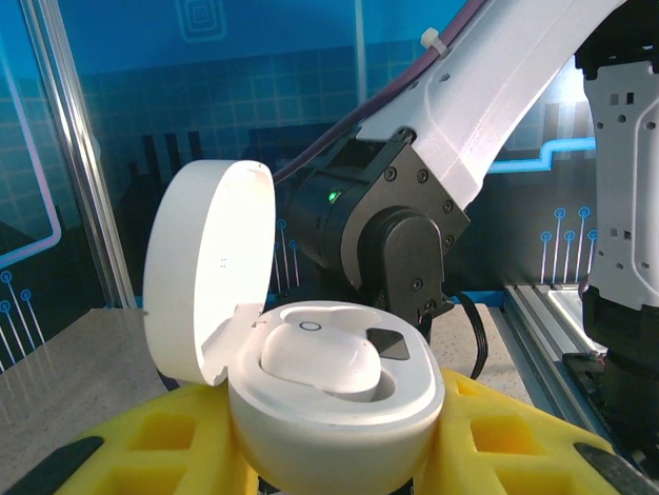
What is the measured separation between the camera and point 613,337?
362mm

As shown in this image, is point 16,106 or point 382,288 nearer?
point 382,288

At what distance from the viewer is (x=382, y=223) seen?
0.569 ft

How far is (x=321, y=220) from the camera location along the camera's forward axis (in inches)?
7.77

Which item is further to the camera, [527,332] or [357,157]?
[527,332]

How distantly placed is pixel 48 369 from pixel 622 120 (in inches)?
28.66

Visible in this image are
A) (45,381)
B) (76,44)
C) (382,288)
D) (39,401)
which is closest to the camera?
(382,288)

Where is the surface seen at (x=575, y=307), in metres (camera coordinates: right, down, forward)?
(0.375, 0.091, 0.620)

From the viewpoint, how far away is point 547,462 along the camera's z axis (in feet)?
0.20

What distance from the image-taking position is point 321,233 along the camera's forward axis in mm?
196

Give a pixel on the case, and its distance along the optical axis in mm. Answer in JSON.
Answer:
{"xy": [335, 421], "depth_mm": 68}

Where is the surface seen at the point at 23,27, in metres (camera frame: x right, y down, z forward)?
(-0.478, -0.343, 0.634)

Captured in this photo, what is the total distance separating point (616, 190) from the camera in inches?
12.34

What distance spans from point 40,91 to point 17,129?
3.31 inches

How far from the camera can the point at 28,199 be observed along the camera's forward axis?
0.63 m

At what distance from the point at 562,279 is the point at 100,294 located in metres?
0.84

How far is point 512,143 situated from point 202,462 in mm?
672

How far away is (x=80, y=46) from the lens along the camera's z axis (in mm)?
672
